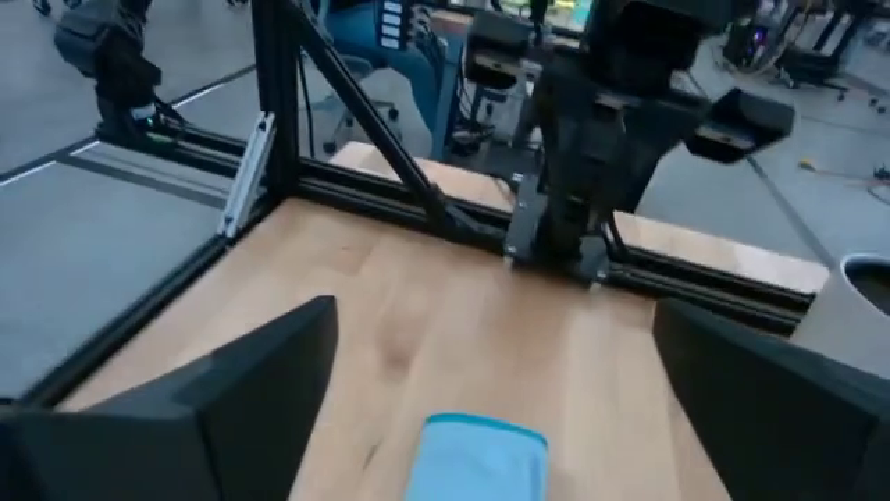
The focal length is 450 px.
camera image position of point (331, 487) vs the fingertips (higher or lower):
lower
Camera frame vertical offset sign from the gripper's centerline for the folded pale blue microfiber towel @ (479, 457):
down
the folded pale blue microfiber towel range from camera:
34 cm
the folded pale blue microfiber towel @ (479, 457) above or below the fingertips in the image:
below
